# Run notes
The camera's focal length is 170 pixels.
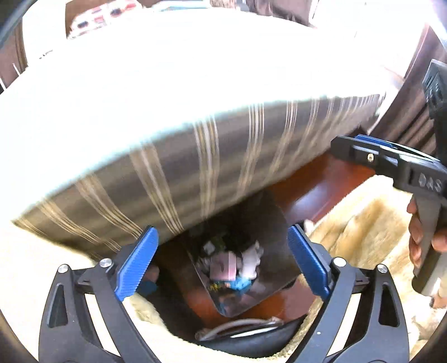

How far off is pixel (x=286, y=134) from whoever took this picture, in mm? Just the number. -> 150
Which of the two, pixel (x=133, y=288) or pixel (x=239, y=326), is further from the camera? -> pixel (x=239, y=326)
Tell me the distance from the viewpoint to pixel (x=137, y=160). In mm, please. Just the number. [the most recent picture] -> 85
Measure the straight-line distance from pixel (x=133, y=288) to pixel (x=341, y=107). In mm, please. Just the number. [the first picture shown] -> 281
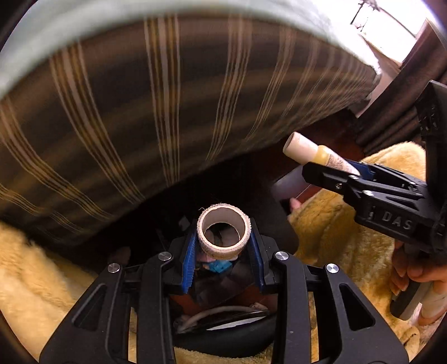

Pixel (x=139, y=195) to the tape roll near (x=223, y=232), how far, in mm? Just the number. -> 279
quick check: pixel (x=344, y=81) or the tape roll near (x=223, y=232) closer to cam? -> pixel (x=344, y=81)
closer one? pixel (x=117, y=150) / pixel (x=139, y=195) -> pixel (x=117, y=150)
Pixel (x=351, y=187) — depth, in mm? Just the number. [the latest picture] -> 91
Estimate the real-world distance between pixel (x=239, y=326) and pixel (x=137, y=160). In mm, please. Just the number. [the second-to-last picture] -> 458
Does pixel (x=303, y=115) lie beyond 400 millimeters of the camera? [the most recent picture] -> Nope
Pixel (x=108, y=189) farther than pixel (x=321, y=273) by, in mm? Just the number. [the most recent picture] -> 40
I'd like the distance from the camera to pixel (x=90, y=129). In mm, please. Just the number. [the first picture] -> 63
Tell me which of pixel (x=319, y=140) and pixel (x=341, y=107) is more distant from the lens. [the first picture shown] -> pixel (x=319, y=140)
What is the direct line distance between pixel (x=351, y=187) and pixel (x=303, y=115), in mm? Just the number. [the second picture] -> 147
